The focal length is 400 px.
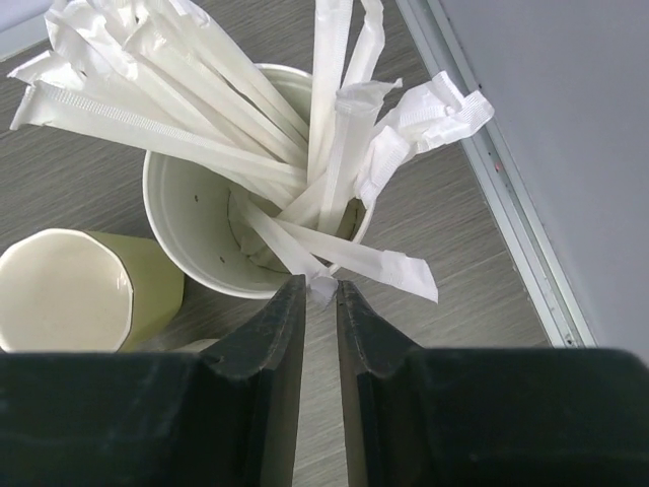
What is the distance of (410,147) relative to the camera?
14.0 centimetres

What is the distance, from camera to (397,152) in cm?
13.9

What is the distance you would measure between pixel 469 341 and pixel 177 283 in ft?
0.768

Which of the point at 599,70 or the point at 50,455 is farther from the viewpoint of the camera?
the point at 599,70

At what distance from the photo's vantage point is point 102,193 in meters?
0.331

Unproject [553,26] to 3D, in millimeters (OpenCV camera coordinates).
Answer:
(139, -132, 241)

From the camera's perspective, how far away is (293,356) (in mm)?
94

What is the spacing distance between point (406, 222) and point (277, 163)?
0.503 feet

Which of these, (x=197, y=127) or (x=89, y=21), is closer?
(x=89, y=21)

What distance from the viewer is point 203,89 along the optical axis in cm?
15.9

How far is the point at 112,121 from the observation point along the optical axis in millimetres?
136

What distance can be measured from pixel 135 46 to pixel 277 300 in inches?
3.88

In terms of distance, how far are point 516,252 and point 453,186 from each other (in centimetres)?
7.6

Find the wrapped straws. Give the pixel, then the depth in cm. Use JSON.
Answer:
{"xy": [194, 112], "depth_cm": 16.1}

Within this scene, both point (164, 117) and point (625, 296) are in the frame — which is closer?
point (164, 117)

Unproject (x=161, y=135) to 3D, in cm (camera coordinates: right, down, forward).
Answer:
(-6.3, -4.1, 15.2)

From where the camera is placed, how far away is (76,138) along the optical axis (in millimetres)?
332

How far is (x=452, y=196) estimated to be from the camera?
0.327 metres

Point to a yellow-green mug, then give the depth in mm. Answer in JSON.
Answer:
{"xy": [72, 295], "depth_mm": 269}
